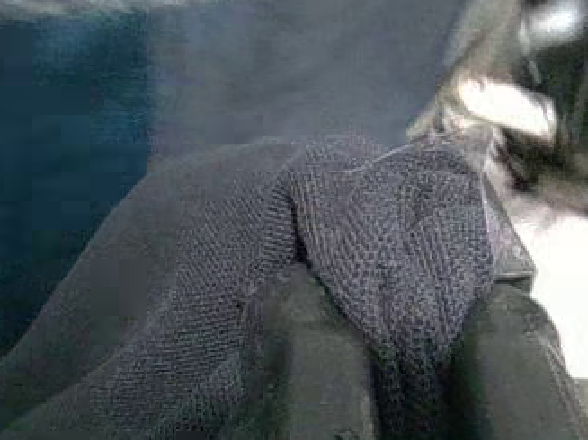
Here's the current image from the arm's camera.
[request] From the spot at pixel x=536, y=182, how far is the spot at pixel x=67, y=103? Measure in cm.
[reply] ~13.9 cm
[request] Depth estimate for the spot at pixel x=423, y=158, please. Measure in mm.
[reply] ~99 mm
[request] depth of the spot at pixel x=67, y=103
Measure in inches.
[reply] ~8.4 in
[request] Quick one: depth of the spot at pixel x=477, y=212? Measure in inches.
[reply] ~3.5 in
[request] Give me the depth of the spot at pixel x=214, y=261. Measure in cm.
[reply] ~10.9 cm
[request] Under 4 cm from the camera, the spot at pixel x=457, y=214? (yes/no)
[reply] no
